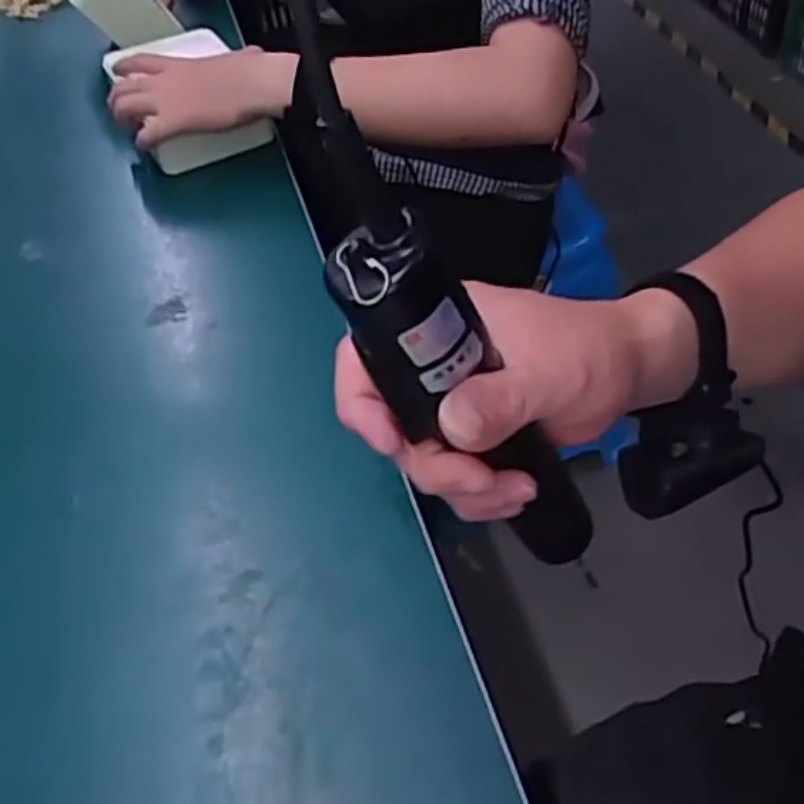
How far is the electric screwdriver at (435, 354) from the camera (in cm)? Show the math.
Edges: (359, 227), (553, 566)
Physical size parallel to the image plane ≈ 14.7 cm
Size in pixels = √((553 - 359)² + (566 - 227)²) = 391 px
Focal length ≈ 820 px
Depth = focal length × physical size / size in pixels = 820 × 14.7 / 391 = 30.8 cm
